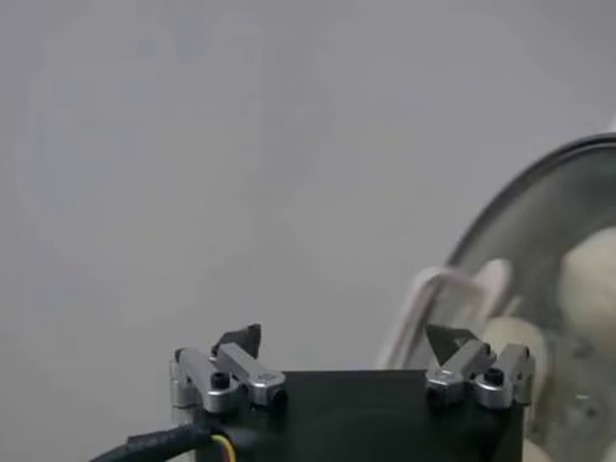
Question: What's the distance from my viewpoint to pixel x=383, y=133? No need to be exact.
Answer: about 57cm

Question: From where this photo was taken, how far away is pixel x=487, y=122? No need to be exact.
Answer: about 56cm

Question: i need the depth for pixel x=476, y=182
No need to be exact.
Answer: about 57cm

Question: What's the z-distance of pixel x=346, y=152 from the camera? No need to be exact.
Answer: about 57cm

Question: Give me the range from the camera to pixel x=440, y=245. No need to be exact.
Answer: about 58cm

Question: If I drew a straight line from pixel x=308, y=251 to pixel x=402, y=33, how long would it be? No need to be exact.
Answer: about 32cm

Question: How far into the scene is pixel x=402, y=33, counting from the camera? No need to be exact.
Answer: about 56cm

